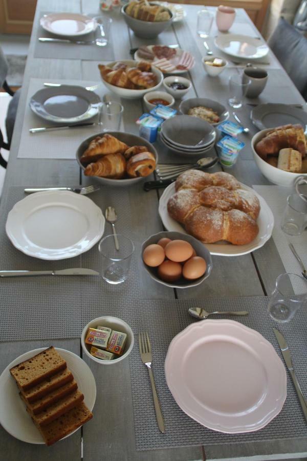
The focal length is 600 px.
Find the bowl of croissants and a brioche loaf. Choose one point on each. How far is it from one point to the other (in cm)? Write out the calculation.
Bowl of croissants: at (117, 158), depth ≈ 166.5 cm
Brioche loaf: at (214, 208), depth ≈ 157.2 cm
Gap in the image plane ≈ 29.6 cm
Depth gap = 166.5 - 157.2 = 9.3 cm
Straight-line distance = √(gap in the image plane² + depth gap²) = √(29.6² + 9.3²) = 31.0 cm
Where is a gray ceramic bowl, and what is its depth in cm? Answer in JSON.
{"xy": [129, 142], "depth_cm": 178.4}
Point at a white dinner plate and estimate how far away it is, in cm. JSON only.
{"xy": [226, 376], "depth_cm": 132.9}
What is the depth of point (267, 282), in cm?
152.8
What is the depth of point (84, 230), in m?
1.56
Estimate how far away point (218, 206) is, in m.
1.57
